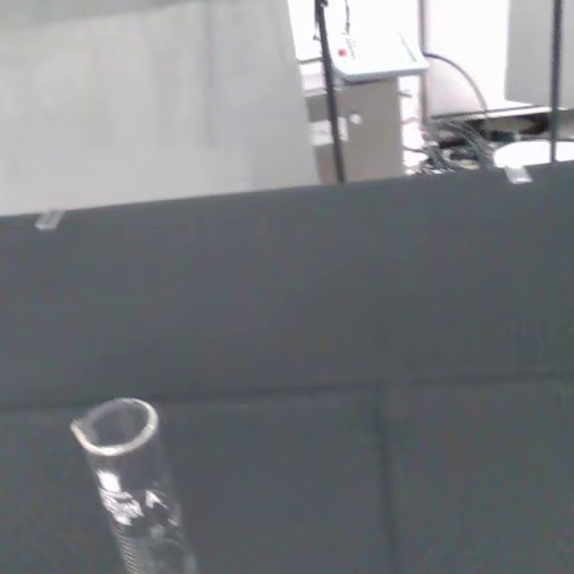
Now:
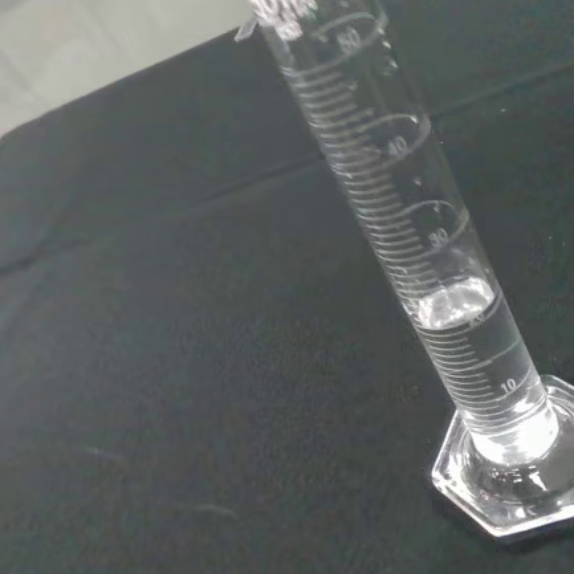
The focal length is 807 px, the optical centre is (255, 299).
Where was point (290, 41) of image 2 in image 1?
[122, 525]
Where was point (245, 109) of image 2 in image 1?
[40, 319]
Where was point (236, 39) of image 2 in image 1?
[40, 230]
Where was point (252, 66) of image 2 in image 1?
[52, 272]
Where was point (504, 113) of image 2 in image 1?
[244, 412]
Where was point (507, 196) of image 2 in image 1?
[234, 496]
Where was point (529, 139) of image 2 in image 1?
[257, 446]
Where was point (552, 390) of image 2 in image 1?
out of view
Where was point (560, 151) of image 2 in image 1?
[275, 466]
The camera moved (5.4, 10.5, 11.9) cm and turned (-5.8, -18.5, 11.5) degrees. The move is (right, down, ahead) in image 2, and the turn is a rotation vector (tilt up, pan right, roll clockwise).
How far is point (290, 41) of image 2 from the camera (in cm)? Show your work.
In image 1: (122, 525)
Lens distortion: small
With the camera's turn undone = (122, 525) rotated by (5.8, 18.5, -11.5) degrees = (423, 436)
Disparity in y = 436 − 41 = 395 px
Pixels from centre = 436 − 299 = 137 px
Depth = (focal length × move down − pixels from centre × move ahead) ÷ disparity = (807 × 10.5 − 137 × 11.9) ÷ 395 = (8473.5 − 1630.3) ÷ 395 = 6843.2 ÷ 395 = 17.3 cm
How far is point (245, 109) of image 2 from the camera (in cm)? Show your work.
In image 1: (40, 319)
Lens distortion: small
With the camera's turn undone = (40, 319) rotated by (5.8, 18.5, -11.5) degrees = (304, 253)
Disparity in y = 253 − 109 = 144 px
Pixels from centre = 253 − 299 = -46 px
Depth = (focal length × move down − pixels from centre × move ahead) ÷ disparity = (807 × 10.5 − (-46) × 11.9) ÷ 144 = (8473.5 − (-547.4)) ÷ 144 = 9020.9 ÷ 144 = 62.6 cm
